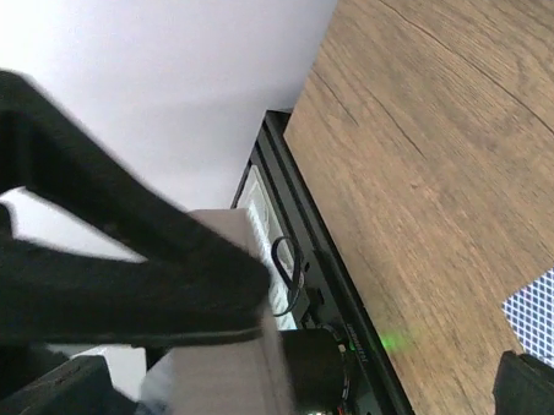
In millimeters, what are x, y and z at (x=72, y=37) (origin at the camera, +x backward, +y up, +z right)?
(-452, 159, -191)

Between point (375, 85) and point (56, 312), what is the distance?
1.094 feet

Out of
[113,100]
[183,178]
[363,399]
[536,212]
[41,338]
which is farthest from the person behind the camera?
[183,178]

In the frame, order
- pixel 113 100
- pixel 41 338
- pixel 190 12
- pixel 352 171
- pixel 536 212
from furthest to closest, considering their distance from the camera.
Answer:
pixel 113 100, pixel 190 12, pixel 352 171, pixel 536 212, pixel 41 338

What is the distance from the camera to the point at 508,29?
0.833ft

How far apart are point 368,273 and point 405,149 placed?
9.7 centimetres

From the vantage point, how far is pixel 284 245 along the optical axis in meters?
0.485

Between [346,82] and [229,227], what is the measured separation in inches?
12.82

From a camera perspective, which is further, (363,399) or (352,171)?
(352,171)

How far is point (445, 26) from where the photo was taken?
0.298 metres

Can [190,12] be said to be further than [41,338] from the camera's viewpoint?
Yes

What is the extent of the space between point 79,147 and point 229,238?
0.116 ft

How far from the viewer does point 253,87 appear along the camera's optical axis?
1.770ft

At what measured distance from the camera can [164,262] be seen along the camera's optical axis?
0.288 ft

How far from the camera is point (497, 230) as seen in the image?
0.253m

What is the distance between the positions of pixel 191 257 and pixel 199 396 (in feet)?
0.080

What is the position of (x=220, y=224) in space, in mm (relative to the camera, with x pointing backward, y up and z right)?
(-107, -4, -13)

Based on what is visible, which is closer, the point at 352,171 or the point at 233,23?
the point at 352,171

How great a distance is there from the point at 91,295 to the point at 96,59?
45.8 cm

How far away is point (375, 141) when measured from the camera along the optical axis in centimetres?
36.1

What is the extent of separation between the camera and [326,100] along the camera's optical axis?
43.5 centimetres

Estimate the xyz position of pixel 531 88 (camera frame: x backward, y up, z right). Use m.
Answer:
(-0.239, 0.061, 0.130)

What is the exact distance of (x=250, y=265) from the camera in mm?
86
